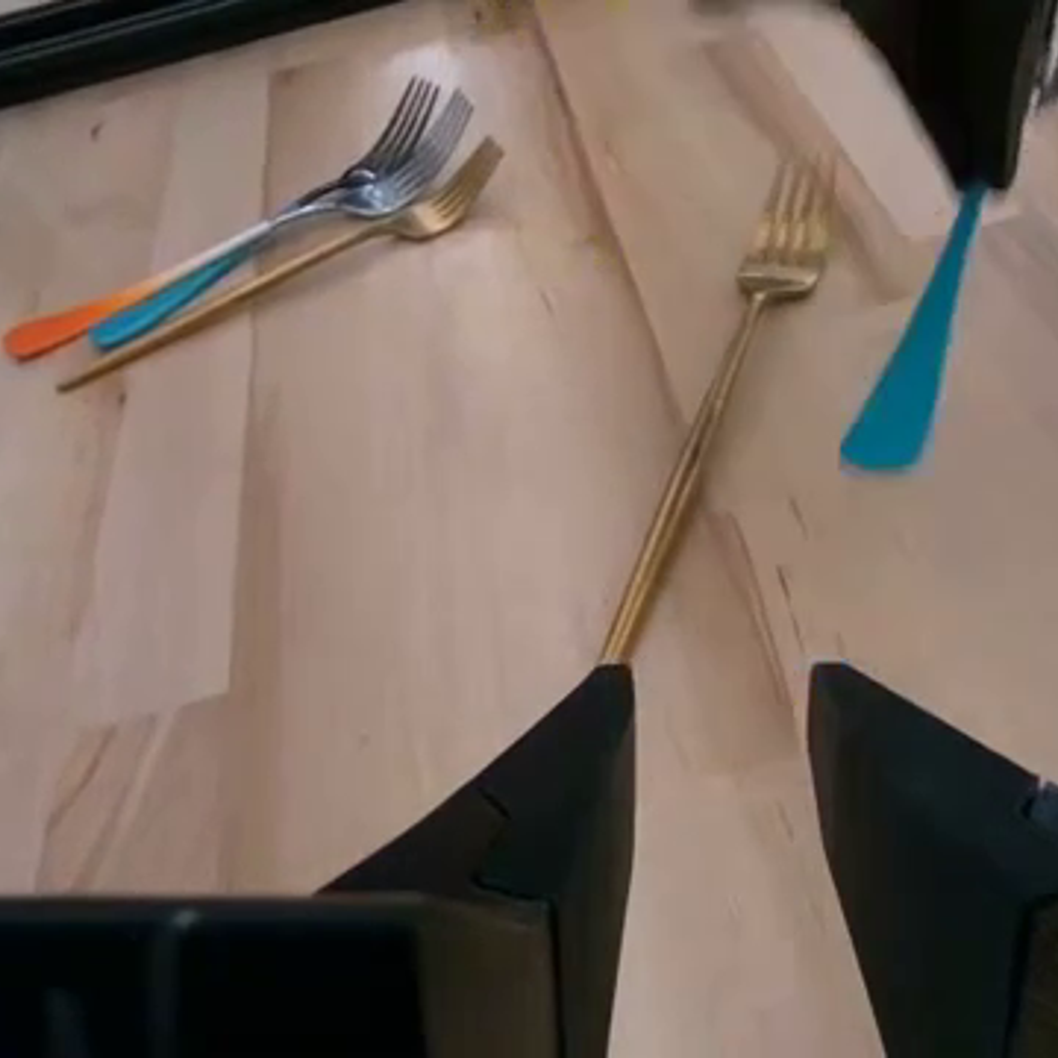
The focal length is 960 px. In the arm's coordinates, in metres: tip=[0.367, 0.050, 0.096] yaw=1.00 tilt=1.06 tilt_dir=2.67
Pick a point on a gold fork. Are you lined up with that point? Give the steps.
Gold fork: pixel (706, 442)
Where the gripper would land if lowered straight down: (784, 964)
Gap right in the picture ≈ -0.010 m
Gap up in the picture ≈ 0.143 m
Picture right, in the arm's axes = (cos(yaw), sin(yaw)) = (cos(1.00), sin(1.00)) = (0.540, 0.841)
Picture up, in the arm's axes = (-sin(yaw), cos(yaw)) = (-0.841, 0.540)
Move = gap right × picture right + gap up × picture up = -0.010 × (0.540, 0.841) + 0.143 × (-0.841, 0.540) = (-0.126, 0.069) m
New position = tip + move = (0.367, 0.050) + (-0.126, 0.069) = (0.241, 0.119) m
Length of the move = √((-0.126)² + 0.069²) = 0.144 m
Lined up (within 0.02 m)? 0.144 ≥ 0.02, so no
